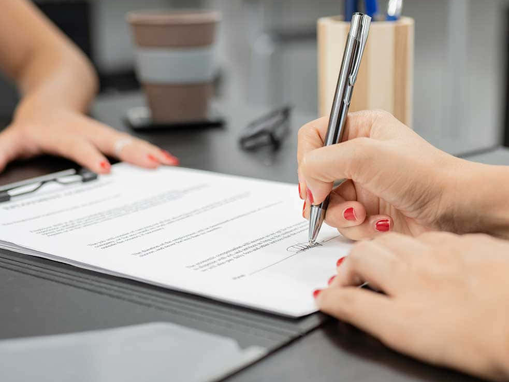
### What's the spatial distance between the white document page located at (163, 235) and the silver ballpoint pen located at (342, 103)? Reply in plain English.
The straight-line distance between the white document page located at (163, 235) and the silver ballpoint pen located at (342, 103) is 0.135 meters.

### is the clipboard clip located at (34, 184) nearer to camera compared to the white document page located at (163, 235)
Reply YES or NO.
NO.

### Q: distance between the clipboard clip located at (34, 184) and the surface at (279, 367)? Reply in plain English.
The segment joining the clipboard clip located at (34, 184) and the surface at (279, 367) has a length of 0.331 meters.

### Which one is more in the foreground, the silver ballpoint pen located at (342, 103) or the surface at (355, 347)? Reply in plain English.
Of the silver ballpoint pen located at (342, 103) and the surface at (355, 347), the one in front from the camera's view is the surface at (355, 347).

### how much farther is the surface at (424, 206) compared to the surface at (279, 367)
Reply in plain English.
From the camera, the surface at (424, 206) is more distant than the surface at (279, 367) by 0.131 meters.

